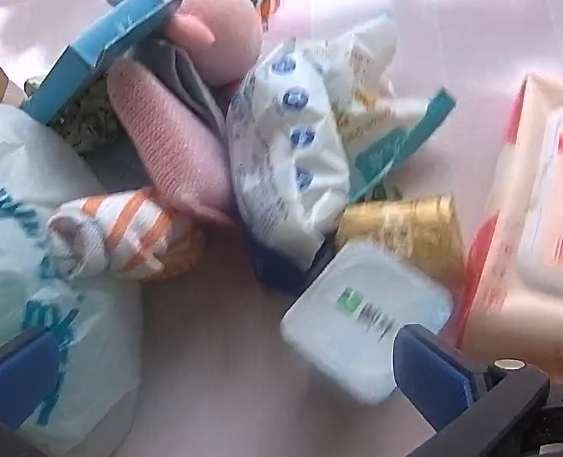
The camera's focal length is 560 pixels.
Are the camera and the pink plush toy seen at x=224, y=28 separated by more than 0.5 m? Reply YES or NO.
NO
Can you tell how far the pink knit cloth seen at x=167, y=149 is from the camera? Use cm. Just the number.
29.1
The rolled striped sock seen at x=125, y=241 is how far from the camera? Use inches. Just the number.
10.2
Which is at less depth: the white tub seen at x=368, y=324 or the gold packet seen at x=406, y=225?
white tub
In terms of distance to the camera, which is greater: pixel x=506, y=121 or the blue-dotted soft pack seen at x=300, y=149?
pixel x=506, y=121
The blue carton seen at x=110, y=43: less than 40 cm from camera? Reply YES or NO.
YES
